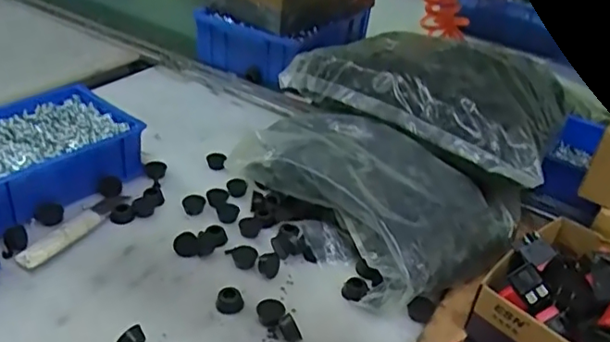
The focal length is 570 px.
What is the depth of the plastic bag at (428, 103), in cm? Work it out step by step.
Opposite edges: (281, 71), (543, 179)
Actual span: about 33.5 cm
Span in the image = sqrt((543 - 281)^2 + (179 - 71)^2) = 283 px
Distance from the camera = focal length * actual span / span in the image = 570 * 33.5 / 283 = 67.5 cm
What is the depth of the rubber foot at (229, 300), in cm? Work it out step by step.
Opposite edges: (215, 302), (244, 302)
Actual span: about 2.6 cm
Span in the image = 244 - 215 = 29 px
Distance from the camera = focal length * actual span / span in the image = 570 * 2.6 / 29 = 51.1 cm
